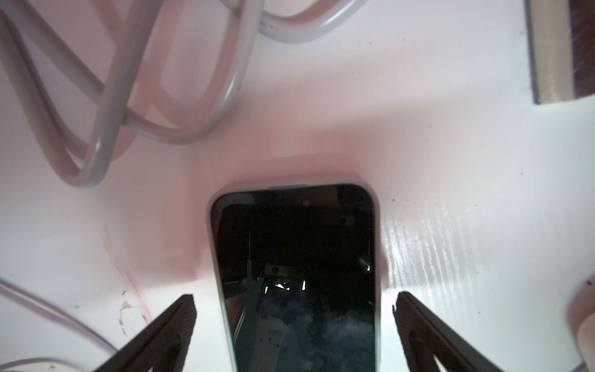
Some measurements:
What's the planar correction from the current tool axis to the phone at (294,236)? I need it in centimeters. No need to be exact. Answer in JSON. Count right and up as positive. -> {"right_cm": 0, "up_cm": 3}
